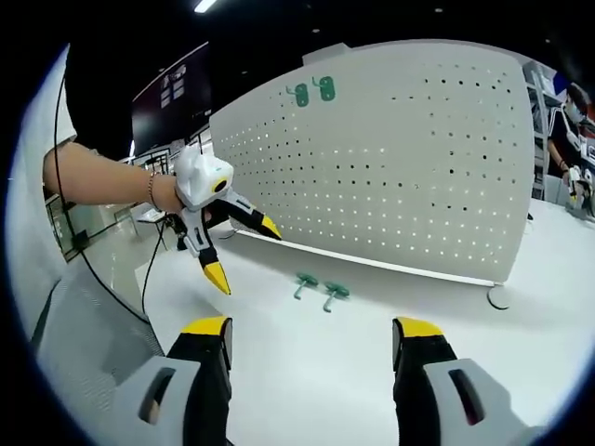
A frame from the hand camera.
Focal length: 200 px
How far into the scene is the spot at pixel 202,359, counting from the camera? Roughly 61 millimeters
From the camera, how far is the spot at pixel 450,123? Roughly 182 millimeters
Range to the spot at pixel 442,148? Roughly 204 millimeters
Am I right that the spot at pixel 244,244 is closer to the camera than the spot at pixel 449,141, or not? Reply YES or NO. NO
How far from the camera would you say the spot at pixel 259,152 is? Roughly 402 millimeters
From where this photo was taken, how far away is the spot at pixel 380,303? Roughly 261 millimeters
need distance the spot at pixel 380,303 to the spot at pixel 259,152 Roughly 376 millimeters
